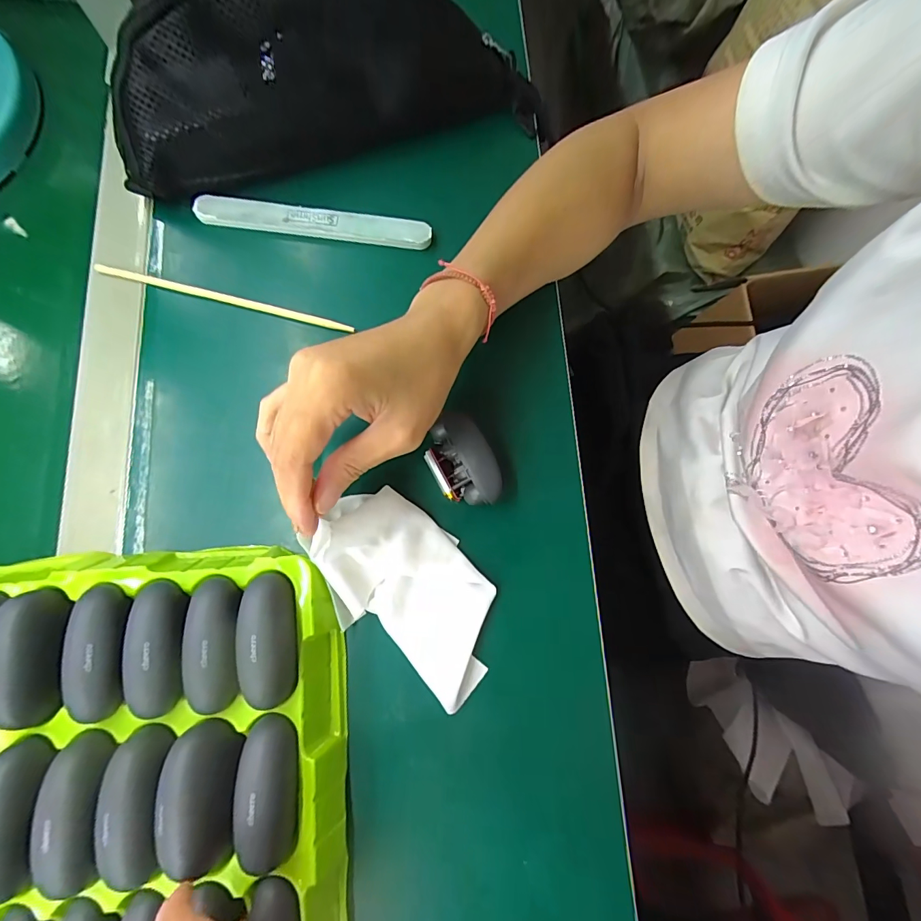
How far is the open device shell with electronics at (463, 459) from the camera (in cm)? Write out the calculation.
Edge pixels: (444, 411), (494, 503)
Actual size ≈ 6.7 cm
Size in pixels = √((494 − 444)² + (503 − 411)²) = 105 px
Focal length ≈ 420 px
Depth = focal length × actual size ÷ size in pixels = 420 × 6.7 ÷ 105 = 26.8 cm
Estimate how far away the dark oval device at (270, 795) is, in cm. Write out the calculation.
Edge pixels: (265, 715), (265, 874)
Actual size ≈ 7.9 cm
Size in pixels = 874 − 715 = 159 px
Depth = focal length × actual size ÷ size in pixels = 420 × 7.9 ÷ 159 = 20.9 cm
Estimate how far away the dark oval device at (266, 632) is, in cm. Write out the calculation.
Edge pixels: (267, 572), (266, 710)
Actual size ≈ 7.3 cm
Size in pixels = √((267 − 266)² + (710 − 572)²) = 138 px
Depth = focal length × actual size ÷ size in pixels = 420 × 7.3 ÷ 138 = 22.2 cm
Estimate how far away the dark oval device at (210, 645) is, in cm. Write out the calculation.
Edge pixels: (212, 577), (210, 714)
Actual size ≈ 7.2 cm
Size in pixels = √((212 − 210)² + (714 − 577)²) = 137 px
Depth = focal length × actual size ÷ size in pixels = 420 × 7.2 ÷ 137 = 22.1 cm
